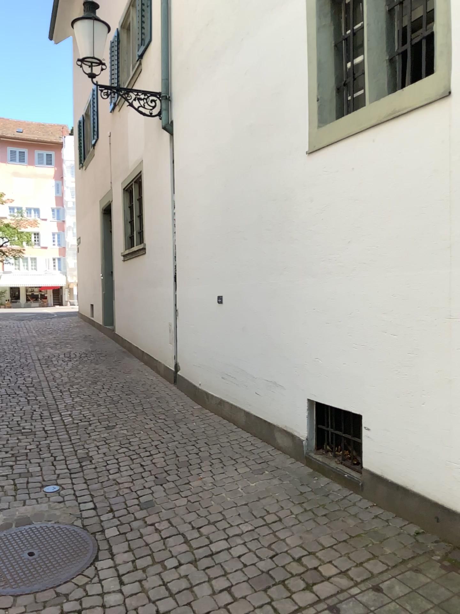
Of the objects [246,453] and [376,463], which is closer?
[376,463]

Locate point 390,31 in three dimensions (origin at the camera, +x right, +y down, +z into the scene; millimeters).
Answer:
(1181, -2026, 3775)

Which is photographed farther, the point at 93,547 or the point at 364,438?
the point at 364,438

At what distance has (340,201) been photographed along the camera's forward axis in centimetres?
349

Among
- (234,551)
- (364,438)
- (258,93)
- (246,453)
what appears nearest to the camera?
(234,551)

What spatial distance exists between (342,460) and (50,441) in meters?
2.61

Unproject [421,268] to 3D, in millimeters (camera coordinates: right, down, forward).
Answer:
(1067, -204, 2854)

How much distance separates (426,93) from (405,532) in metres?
2.44

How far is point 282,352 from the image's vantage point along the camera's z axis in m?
4.19

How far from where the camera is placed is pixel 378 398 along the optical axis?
3.18m

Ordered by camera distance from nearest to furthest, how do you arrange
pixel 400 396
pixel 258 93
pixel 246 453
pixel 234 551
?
pixel 234 551, pixel 400 396, pixel 246 453, pixel 258 93

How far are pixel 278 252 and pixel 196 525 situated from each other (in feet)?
7.15

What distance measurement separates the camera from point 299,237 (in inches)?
155

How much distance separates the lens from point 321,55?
3.75m

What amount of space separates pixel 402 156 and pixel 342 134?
596 millimetres

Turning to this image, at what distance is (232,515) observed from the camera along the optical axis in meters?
3.19

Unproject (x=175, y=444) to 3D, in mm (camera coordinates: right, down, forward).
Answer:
(-492, 1214, 4473)

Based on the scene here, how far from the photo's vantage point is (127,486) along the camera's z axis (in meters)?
3.71

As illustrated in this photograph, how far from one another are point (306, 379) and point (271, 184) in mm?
1640

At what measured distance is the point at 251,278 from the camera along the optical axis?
183 inches

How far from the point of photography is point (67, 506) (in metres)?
3.46

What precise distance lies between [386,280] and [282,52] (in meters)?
2.15
